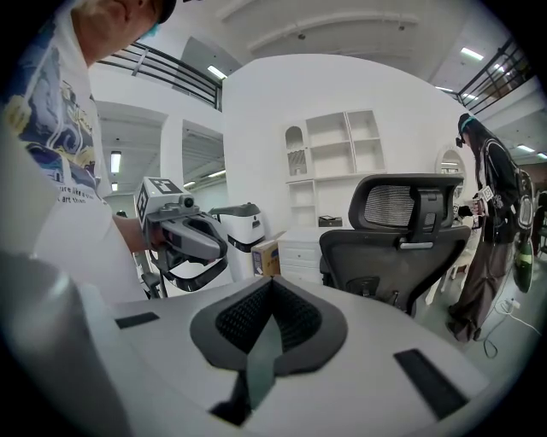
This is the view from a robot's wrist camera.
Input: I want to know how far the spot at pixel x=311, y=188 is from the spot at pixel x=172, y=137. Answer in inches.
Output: 68.9
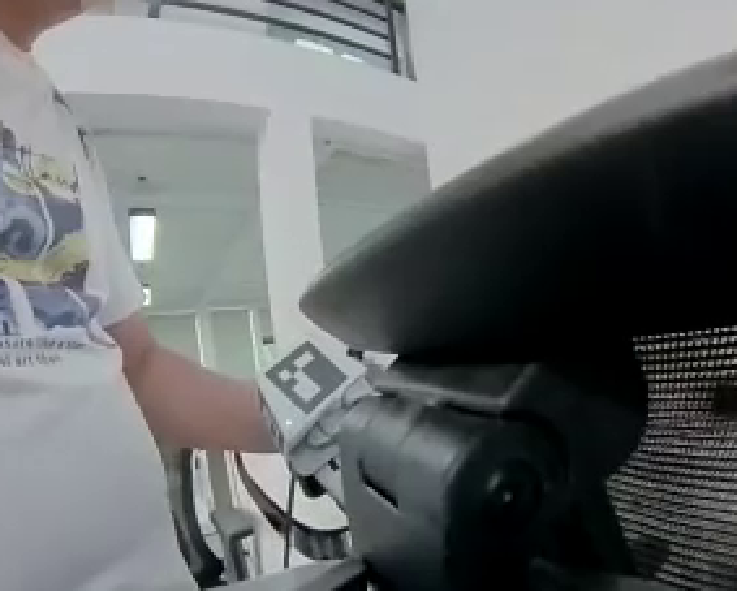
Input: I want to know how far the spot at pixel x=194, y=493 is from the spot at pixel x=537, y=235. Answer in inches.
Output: 52.1
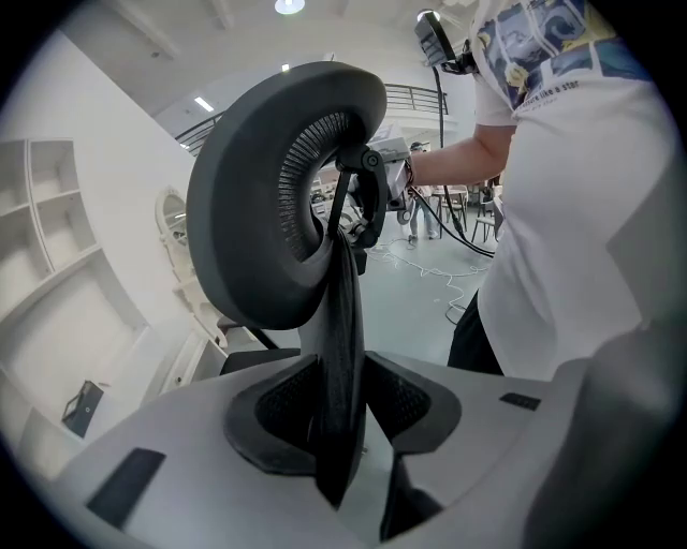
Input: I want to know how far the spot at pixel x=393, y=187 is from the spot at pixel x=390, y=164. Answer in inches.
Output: 2.7
